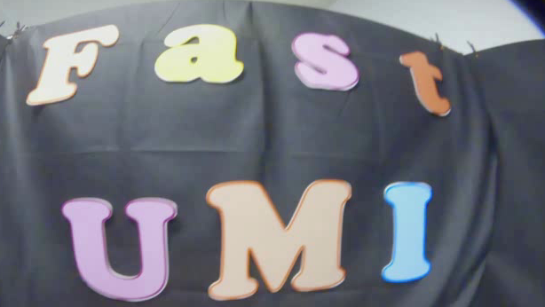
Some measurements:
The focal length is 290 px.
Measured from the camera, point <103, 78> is 696 mm away.
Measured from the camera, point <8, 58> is 647 mm away.
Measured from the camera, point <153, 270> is 610 mm away.
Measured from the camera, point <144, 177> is 657 mm away.
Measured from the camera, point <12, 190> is 572 mm away.
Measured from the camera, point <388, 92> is 809 mm away.
